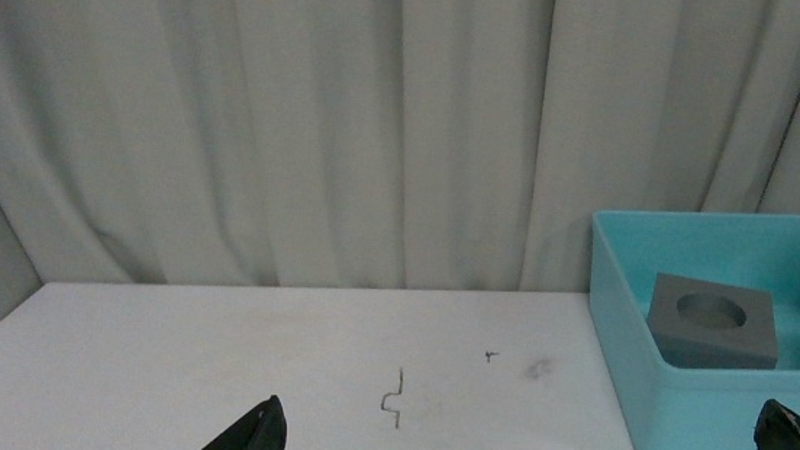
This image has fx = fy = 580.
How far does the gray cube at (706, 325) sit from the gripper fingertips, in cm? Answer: About 37.8 cm
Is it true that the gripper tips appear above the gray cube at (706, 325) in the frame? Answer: No
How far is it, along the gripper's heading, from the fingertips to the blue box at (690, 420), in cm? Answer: About 19.9 cm
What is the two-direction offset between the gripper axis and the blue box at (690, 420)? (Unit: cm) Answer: Right by 14.2 cm / down by 19.1 cm
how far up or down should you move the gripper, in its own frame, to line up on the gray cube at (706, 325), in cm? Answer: Down by 17.5 cm
